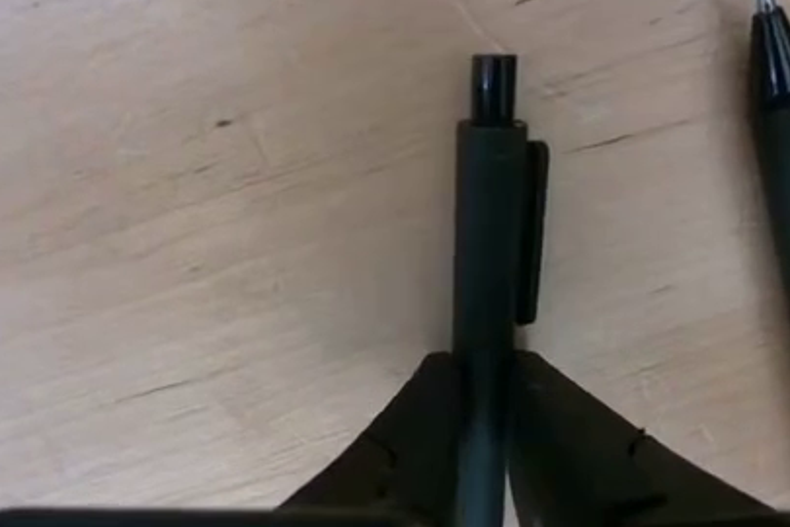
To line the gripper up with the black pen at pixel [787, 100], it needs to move 46 mm right.
